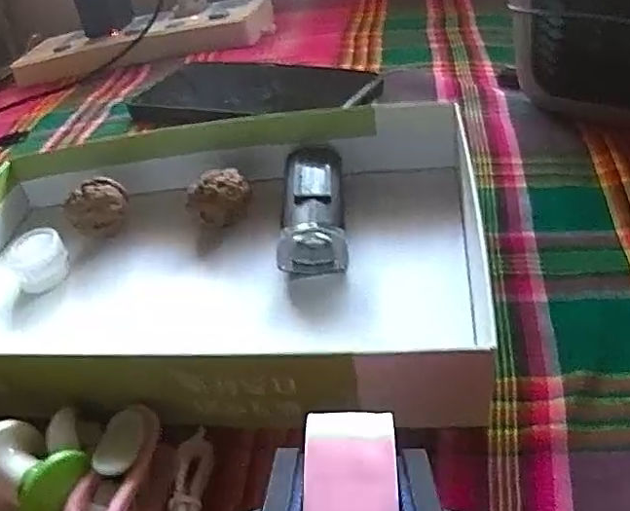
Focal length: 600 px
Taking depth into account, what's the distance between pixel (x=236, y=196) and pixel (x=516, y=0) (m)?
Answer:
I'd say 0.177 metres.
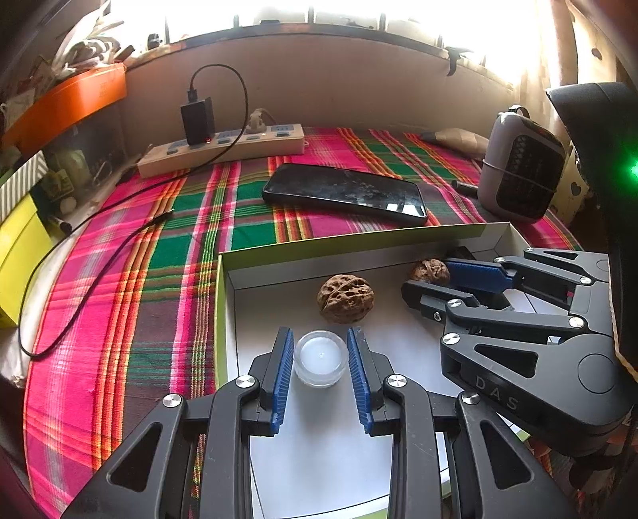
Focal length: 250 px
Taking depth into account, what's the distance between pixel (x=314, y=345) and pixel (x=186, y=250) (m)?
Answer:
I'd say 0.139 metres.
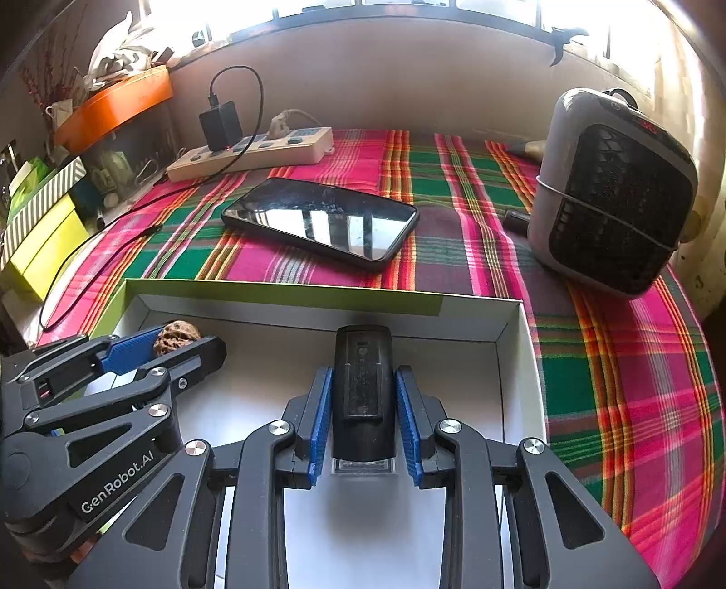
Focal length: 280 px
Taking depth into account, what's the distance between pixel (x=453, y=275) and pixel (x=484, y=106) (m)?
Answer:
I'd say 0.340 metres.
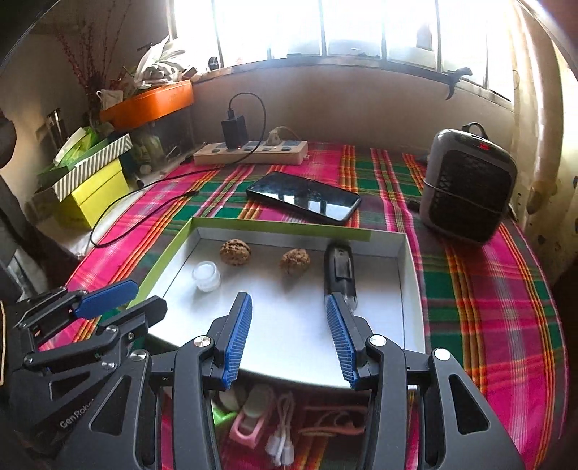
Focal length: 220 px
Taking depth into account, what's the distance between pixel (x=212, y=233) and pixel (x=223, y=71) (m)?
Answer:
I'd say 0.495 metres.
